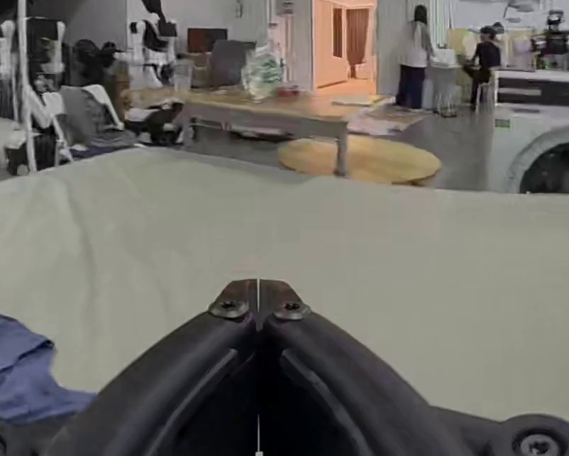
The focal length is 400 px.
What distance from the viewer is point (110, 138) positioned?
2.027 metres

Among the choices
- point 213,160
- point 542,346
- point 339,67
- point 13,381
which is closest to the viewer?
point 13,381

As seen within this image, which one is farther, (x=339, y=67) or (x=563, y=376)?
(x=339, y=67)

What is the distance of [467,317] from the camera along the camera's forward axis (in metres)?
0.503

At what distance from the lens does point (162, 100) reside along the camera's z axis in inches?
55.05

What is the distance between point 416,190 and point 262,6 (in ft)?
17.959

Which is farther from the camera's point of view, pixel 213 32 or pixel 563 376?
pixel 213 32

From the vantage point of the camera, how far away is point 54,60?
2603 millimetres

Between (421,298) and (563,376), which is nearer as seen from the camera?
(563,376)

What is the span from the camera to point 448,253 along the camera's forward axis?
2.211ft

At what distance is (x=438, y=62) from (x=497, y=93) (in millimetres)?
4930

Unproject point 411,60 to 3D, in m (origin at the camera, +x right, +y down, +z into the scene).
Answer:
(1.925, -2.353, 5.390)

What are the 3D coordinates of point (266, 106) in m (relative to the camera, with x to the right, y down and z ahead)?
(-0.055, -0.374, 1.216)

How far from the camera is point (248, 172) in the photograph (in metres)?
1.138

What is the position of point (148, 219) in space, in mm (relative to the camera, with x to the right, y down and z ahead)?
(-267, -8, 776)

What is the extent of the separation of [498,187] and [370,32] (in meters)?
5.251

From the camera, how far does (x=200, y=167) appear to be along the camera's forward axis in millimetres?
1148

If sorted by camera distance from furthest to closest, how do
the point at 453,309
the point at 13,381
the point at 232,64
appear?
the point at 232,64 > the point at 453,309 > the point at 13,381

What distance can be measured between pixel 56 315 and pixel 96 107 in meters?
1.873

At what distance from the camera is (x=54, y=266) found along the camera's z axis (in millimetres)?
578

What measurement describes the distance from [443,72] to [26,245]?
597.8 cm

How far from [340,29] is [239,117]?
17.741 feet

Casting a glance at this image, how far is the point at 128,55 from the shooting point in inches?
133.35
